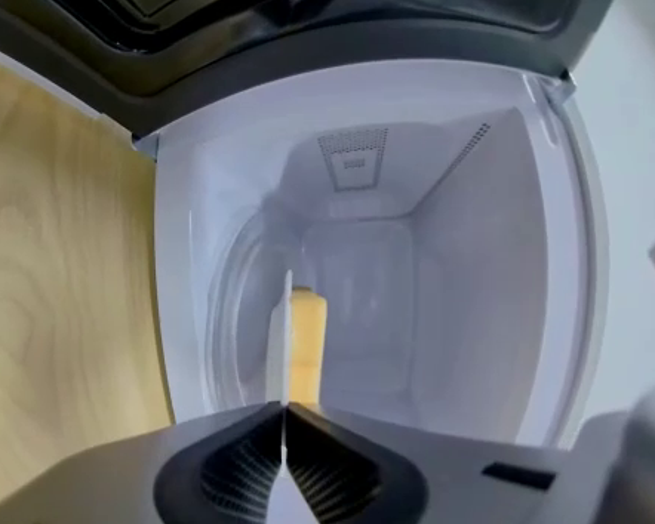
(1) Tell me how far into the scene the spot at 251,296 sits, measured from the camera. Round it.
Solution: Depth: 6 in.
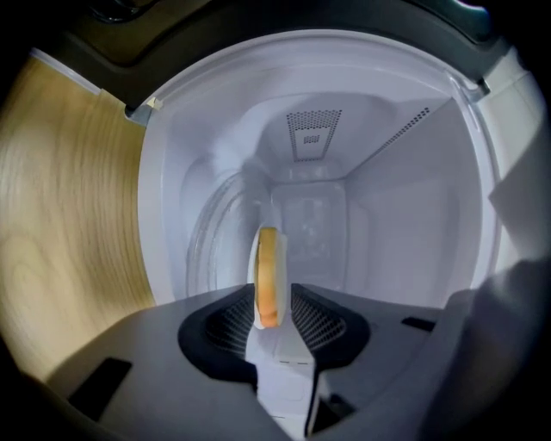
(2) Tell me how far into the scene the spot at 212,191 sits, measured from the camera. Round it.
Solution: Depth: 4 in.
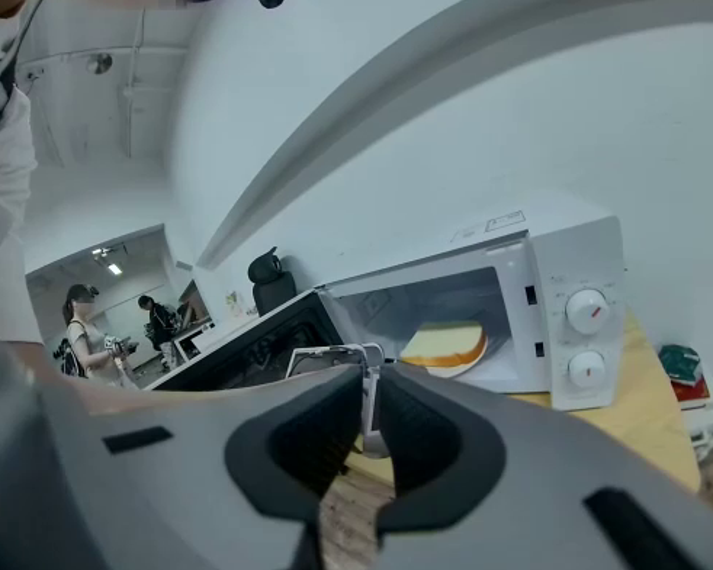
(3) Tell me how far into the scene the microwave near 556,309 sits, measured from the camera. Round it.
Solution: Depth: 7 in.
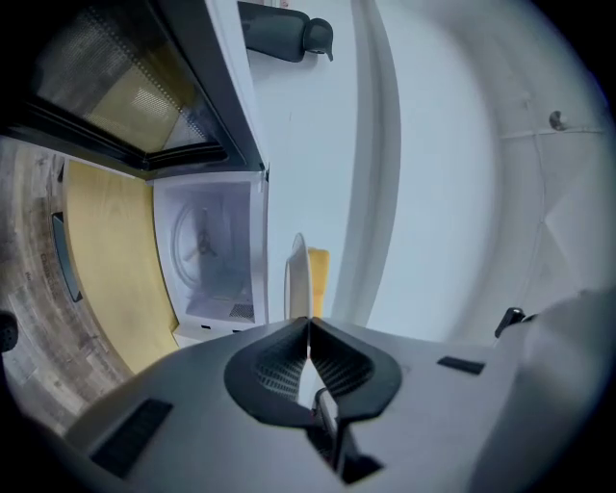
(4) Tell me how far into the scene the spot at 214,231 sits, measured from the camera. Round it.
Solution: Depth: 16 in.
